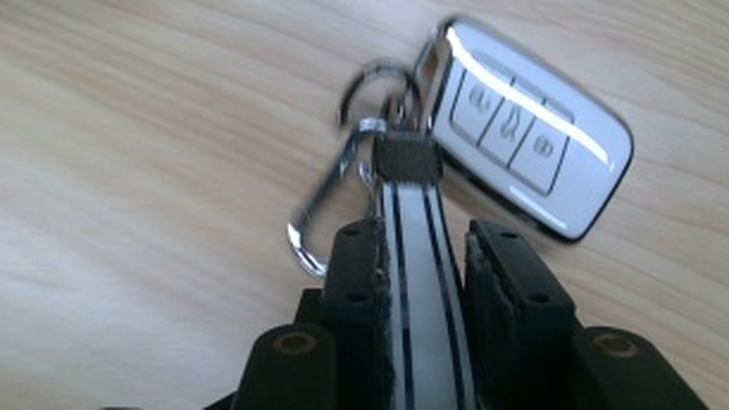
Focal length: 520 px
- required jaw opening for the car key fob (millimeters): 38
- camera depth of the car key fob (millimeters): 140
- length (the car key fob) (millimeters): 66
